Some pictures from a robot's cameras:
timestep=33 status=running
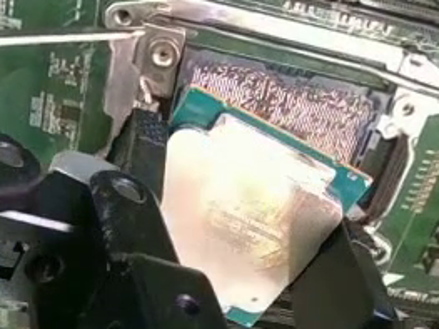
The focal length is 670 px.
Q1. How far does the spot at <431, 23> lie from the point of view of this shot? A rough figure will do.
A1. approx. 18 centimetres

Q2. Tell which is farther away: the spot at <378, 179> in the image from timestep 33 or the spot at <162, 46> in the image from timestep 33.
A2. the spot at <378, 179> in the image from timestep 33

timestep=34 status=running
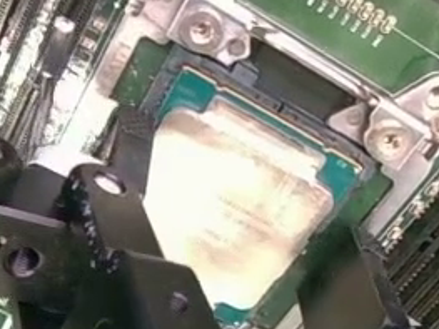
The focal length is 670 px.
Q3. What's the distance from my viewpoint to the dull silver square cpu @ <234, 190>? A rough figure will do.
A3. approx. 15 centimetres

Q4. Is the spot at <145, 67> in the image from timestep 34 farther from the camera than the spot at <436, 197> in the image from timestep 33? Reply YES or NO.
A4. NO

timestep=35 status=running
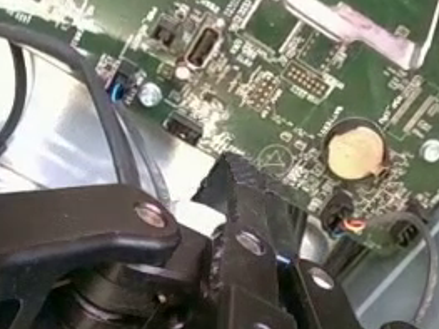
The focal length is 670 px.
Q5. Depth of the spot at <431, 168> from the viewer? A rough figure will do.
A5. approx. 24 centimetres

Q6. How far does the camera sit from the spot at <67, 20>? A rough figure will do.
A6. approx. 22 centimetres

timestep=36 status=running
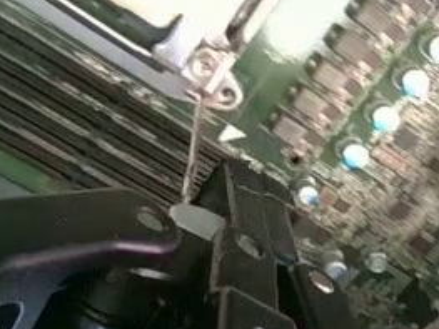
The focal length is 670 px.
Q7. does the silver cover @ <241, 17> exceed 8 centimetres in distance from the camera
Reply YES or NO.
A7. YES

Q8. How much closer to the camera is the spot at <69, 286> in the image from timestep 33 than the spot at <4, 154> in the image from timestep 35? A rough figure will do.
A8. 15 centimetres

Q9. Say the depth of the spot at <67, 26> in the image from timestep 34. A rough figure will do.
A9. approx. 14 centimetres

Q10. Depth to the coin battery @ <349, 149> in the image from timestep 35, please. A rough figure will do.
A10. approx. 23 centimetres

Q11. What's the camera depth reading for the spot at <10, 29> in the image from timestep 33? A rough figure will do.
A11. approx. 18 centimetres

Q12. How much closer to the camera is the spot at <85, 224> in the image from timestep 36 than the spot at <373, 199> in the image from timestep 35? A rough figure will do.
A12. 15 centimetres

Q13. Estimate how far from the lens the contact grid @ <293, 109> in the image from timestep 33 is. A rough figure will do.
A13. approx. 19 centimetres

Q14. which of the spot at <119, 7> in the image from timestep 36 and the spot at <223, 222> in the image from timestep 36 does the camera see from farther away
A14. the spot at <119, 7> in the image from timestep 36

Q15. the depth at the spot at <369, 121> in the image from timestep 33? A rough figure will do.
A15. approx. 19 centimetres

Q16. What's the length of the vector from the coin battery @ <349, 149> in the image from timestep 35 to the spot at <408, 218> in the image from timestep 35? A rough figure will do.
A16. approx. 3 centimetres

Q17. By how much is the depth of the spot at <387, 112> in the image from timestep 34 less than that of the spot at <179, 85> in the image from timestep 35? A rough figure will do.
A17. 9 centimetres

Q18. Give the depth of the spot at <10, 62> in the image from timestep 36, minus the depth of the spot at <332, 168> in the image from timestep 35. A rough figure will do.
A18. -3 centimetres

